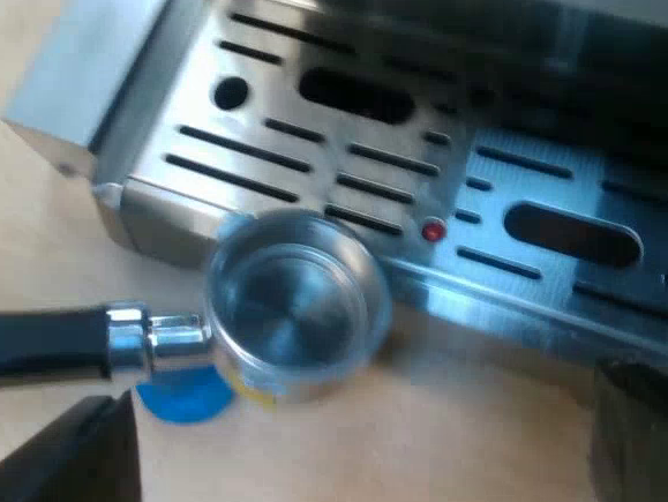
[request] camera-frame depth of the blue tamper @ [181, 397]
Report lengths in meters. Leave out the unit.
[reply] 0.33
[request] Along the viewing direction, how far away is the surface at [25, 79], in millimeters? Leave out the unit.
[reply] 358
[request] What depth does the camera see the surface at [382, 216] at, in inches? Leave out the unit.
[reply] 12
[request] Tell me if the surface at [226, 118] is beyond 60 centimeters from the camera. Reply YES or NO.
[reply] NO
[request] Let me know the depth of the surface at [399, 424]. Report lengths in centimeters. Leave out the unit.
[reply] 33
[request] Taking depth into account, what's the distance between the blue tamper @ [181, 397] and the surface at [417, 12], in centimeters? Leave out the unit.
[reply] 21
